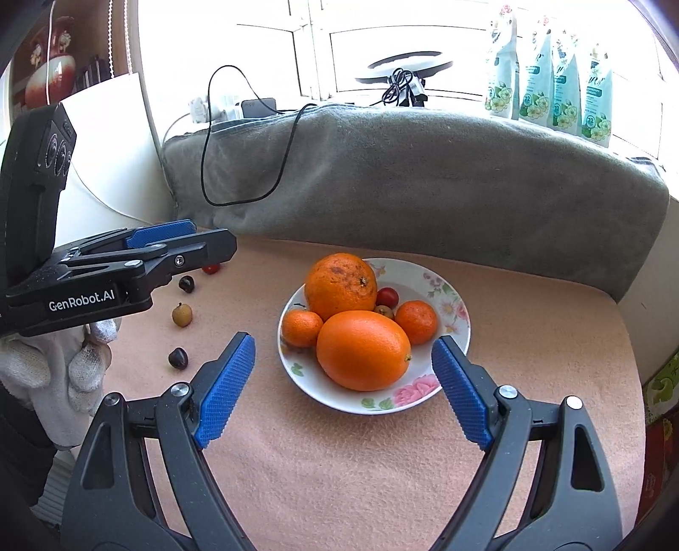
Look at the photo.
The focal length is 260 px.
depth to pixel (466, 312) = 222mm.
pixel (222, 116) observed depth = 333mm.
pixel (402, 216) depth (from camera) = 285mm.
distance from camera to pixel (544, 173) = 192mm.
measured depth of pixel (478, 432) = 61mm.
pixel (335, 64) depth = 854mm.
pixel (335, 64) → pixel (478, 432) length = 1207mm.
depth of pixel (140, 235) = 150mm.
